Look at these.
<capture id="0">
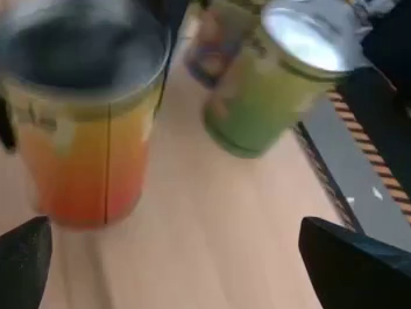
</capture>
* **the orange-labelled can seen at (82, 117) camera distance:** 5 in
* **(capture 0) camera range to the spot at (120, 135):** 6 in
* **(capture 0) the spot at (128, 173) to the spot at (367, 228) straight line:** 64 in
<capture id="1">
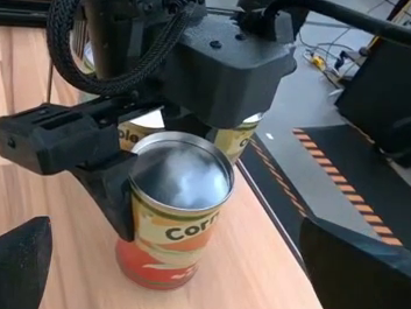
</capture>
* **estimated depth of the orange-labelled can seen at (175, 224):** 9 in
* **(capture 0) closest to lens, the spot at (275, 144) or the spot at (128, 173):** The spot at (128, 173)
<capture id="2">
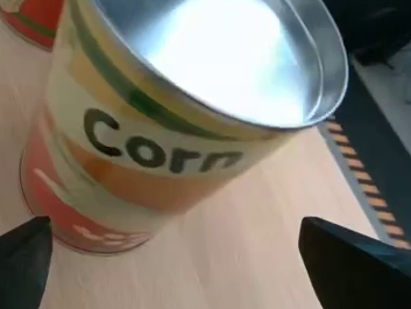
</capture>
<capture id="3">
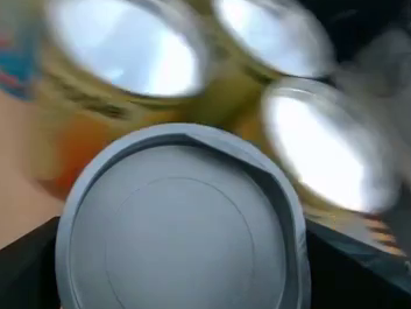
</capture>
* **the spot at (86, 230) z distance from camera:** 3 in
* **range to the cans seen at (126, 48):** 6 in
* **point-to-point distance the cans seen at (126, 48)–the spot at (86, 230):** 3 in
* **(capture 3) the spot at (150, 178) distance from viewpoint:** 4 in
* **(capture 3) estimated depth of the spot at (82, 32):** 5 in
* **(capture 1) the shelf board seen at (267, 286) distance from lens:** 13 in
